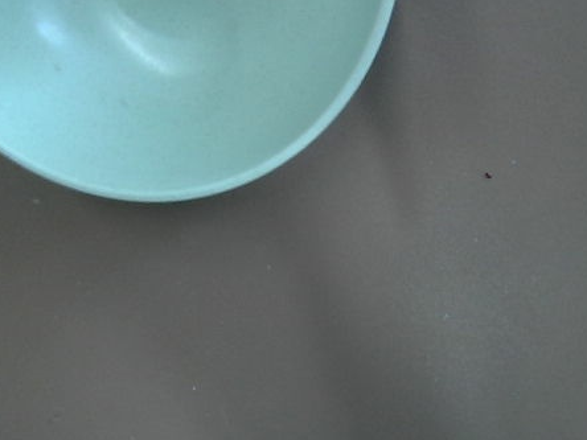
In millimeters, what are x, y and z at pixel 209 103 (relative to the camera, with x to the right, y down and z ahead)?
(-27, -37, 196)

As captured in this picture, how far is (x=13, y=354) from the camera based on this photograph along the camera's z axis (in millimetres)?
260

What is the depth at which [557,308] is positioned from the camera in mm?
231

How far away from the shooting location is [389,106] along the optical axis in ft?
0.690

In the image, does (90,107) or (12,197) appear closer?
(90,107)

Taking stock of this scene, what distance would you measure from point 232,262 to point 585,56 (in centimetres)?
14.4

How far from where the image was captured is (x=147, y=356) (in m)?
0.255

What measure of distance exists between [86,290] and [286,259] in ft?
0.269

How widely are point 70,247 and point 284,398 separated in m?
0.106

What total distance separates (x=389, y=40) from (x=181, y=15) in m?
0.068

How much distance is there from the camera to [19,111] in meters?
0.178

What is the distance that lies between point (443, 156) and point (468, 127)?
0.51 inches

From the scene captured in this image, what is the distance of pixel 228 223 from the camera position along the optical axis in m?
0.231

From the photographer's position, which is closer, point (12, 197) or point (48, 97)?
point (48, 97)

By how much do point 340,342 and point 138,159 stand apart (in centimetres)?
11.1

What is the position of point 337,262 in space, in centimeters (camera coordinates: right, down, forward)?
(1.7, 1.6, 23.2)

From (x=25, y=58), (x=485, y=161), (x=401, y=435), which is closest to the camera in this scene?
(x=25, y=58)

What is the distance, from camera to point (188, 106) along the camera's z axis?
19.9 centimetres

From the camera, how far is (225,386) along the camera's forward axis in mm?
256

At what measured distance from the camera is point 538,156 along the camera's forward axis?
0.212m

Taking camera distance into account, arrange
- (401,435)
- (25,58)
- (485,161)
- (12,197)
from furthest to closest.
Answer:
(401,435), (12,197), (485,161), (25,58)

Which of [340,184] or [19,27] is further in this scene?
[340,184]

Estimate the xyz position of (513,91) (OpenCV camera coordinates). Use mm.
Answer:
(74, -43, 205)
